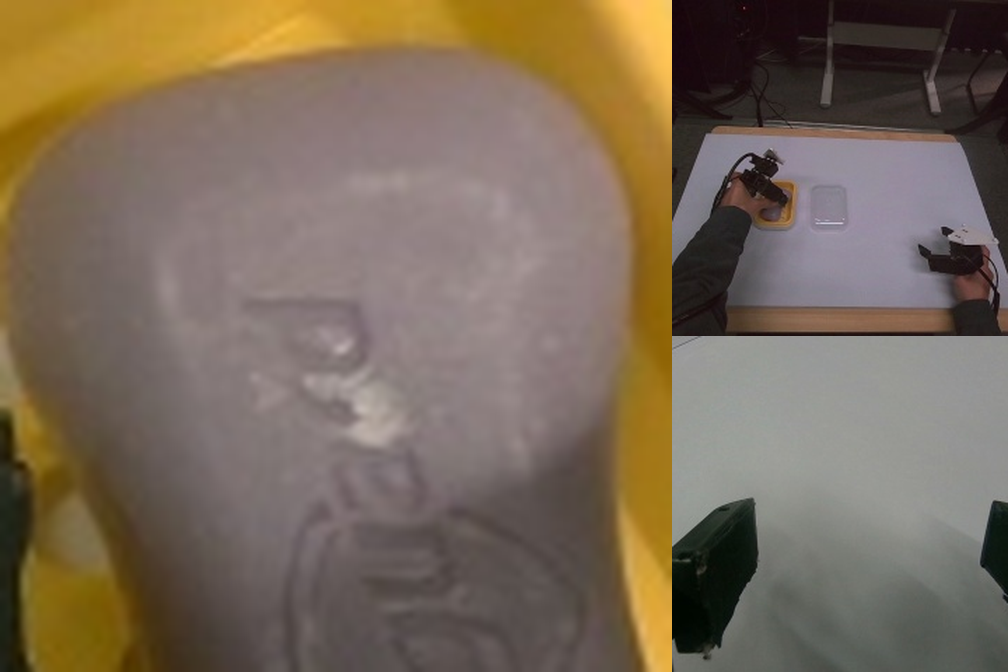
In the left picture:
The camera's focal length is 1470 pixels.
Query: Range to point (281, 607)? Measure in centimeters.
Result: 8.0cm.
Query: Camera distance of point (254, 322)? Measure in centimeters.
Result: Point (254, 322) sits about 8.0cm away.
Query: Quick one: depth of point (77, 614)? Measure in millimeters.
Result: Approximately 123mm.
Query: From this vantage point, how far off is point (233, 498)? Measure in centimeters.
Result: Somewhere near 8.0cm.
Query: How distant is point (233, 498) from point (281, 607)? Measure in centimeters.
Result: roughly 0.7cm
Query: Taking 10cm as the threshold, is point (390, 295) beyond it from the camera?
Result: no
